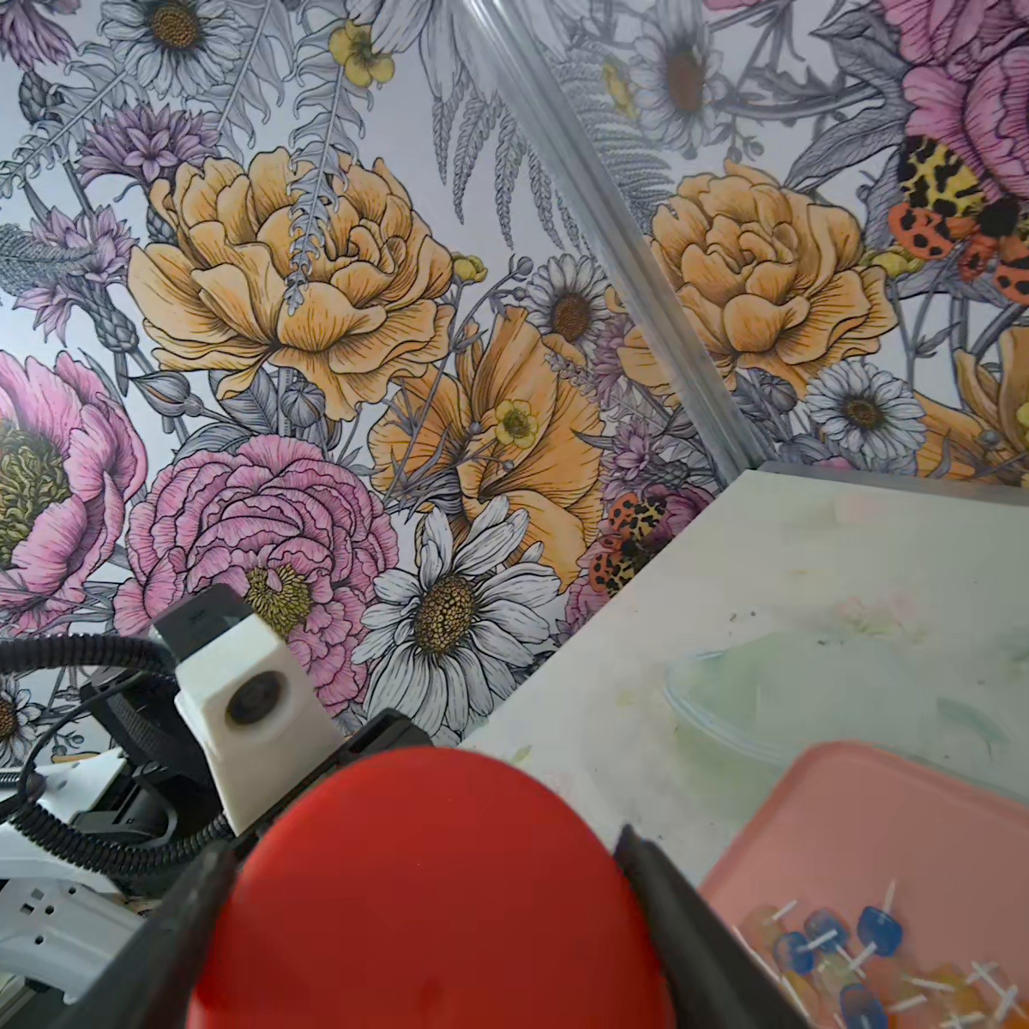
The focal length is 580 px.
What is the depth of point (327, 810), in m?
0.079
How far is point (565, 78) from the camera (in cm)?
64.3
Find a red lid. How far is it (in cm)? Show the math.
Location: (429, 898)
Endpoints: (234, 888), (629, 888)
Apparent size = 629 - 234 = 395 px
True size ≈ 5.1 cm
Depth = focal length × true size / apparent size = 580 × 5.1 / 395 = 7.5 cm
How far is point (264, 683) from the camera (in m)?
0.191
